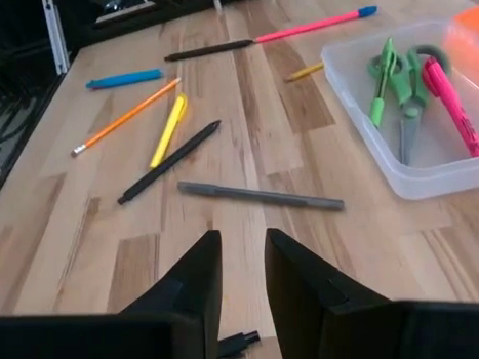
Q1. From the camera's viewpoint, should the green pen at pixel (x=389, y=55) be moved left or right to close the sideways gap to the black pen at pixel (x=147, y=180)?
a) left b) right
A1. a

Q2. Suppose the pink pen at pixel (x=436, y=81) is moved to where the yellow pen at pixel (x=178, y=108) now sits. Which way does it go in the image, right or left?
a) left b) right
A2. a

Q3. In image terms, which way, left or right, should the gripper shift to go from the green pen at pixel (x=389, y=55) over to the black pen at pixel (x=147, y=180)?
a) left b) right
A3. a

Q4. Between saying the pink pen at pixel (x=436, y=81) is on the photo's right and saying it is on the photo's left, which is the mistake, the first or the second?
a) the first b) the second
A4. b

